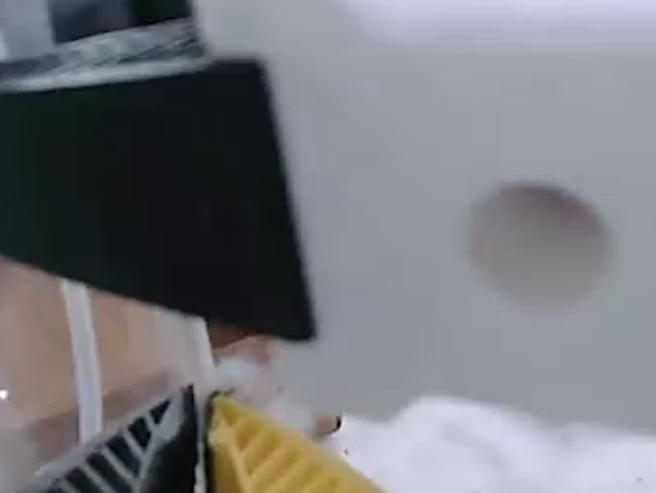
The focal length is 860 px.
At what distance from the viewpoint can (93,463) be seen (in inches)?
4.22

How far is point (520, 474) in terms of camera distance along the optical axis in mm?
251

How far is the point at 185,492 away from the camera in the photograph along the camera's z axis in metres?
0.12

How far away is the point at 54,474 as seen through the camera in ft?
0.34

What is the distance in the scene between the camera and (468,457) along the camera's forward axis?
0.26 metres

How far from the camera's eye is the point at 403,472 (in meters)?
0.26
